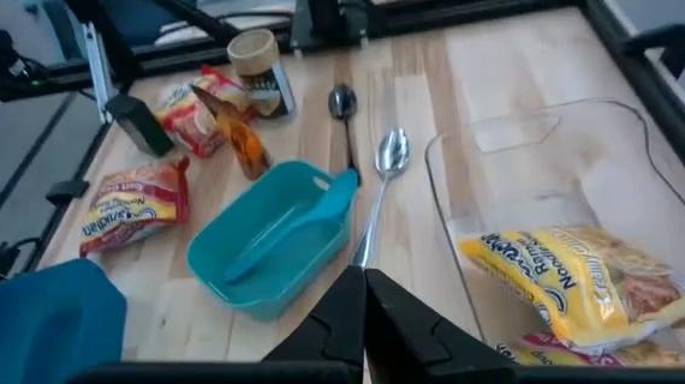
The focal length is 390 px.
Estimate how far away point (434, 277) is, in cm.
36.6
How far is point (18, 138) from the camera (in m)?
2.201
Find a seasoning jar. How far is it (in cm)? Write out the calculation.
Location: (251, 48)
Edge pixels: (246, 31), (274, 116)
Size in pixels = √((274 − 246)² + (116 − 31)²) = 89 px
Actual size ≈ 10.9 cm
Depth = focal length × actual size ÷ size in pixels = 390 × 10.9 ÷ 89 = 47.8 cm
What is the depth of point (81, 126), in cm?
216.0
